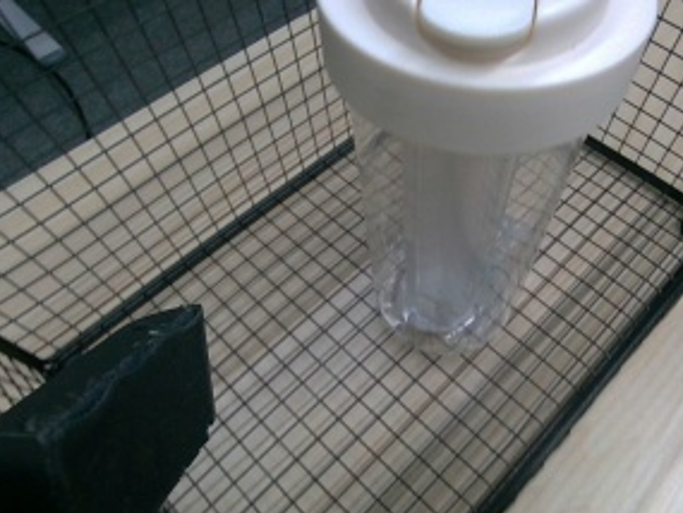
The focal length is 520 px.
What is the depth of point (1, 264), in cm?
30.0
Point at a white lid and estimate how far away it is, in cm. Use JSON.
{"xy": [485, 77], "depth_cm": 11.2}
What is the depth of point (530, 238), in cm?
18.3
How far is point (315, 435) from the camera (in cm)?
25.3
